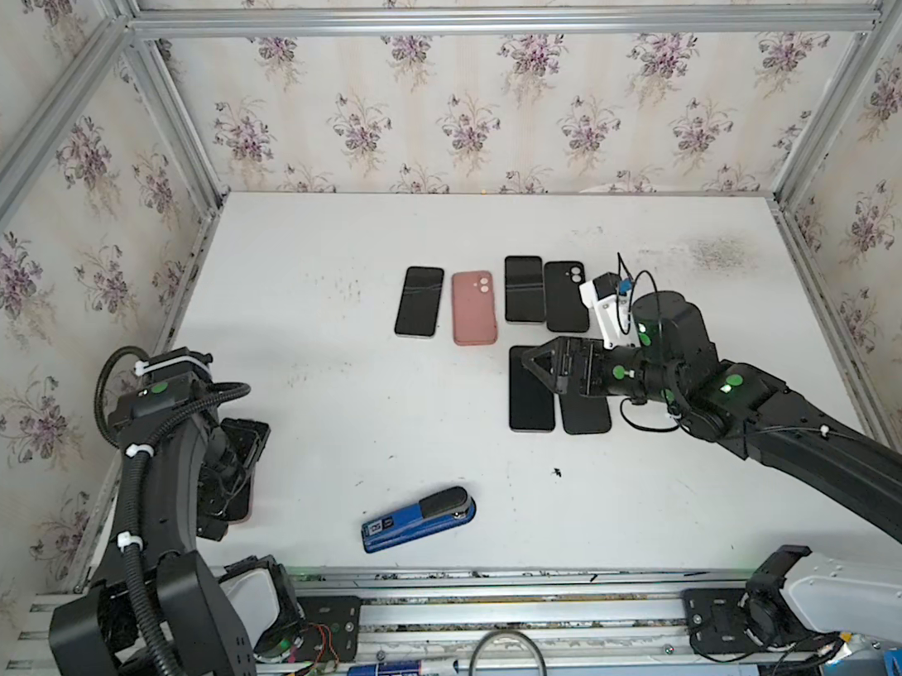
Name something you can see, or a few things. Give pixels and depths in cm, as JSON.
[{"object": "blue black stapler", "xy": [453, 505], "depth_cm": 79.2}]
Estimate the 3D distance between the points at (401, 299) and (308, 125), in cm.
39.9
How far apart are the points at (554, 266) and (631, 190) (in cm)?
27.3
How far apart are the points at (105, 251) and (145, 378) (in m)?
0.38
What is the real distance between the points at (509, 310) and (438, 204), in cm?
32.0
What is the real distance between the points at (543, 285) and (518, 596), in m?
0.50
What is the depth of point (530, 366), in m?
0.74
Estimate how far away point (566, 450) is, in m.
0.90
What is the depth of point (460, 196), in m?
1.26
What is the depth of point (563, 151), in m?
1.23
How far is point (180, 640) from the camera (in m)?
0.40
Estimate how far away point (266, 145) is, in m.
1.20
